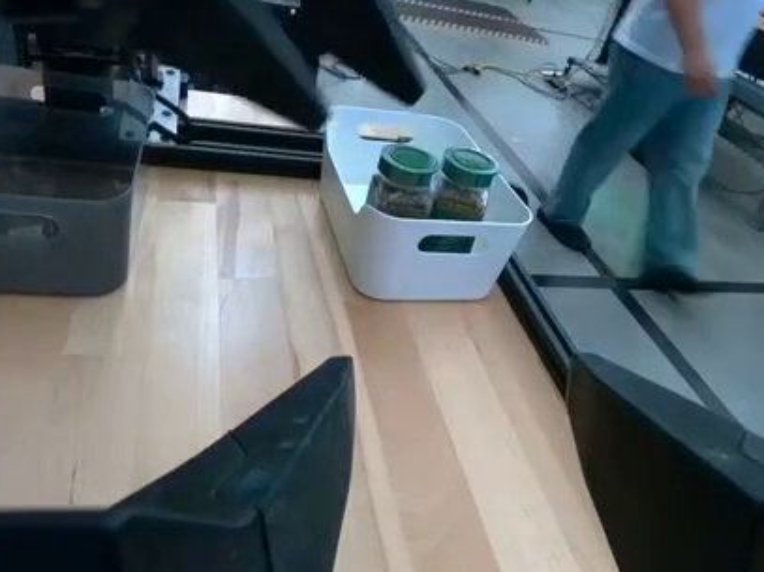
From the fingertips, the distance to the green-lidded jar located at [408, 165] comes to thirty-five centimetres.
